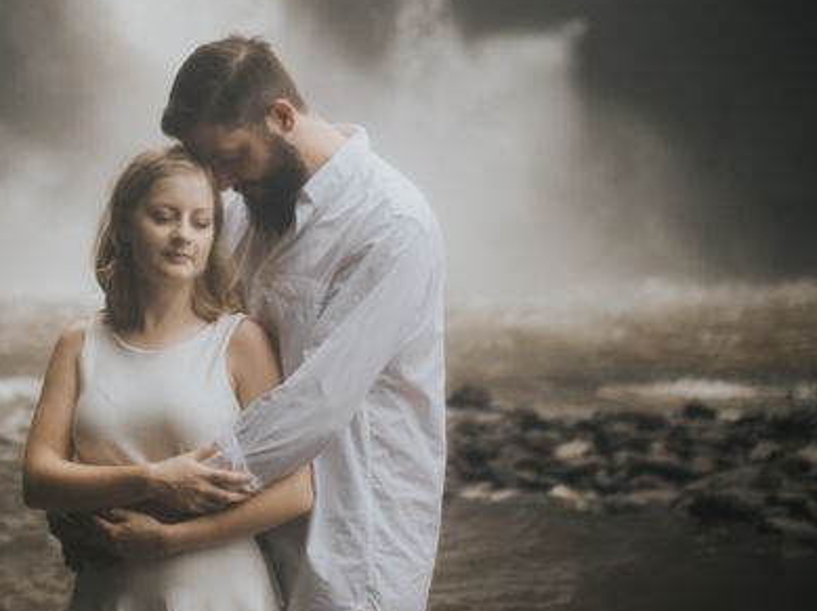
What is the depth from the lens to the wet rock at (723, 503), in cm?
686.3
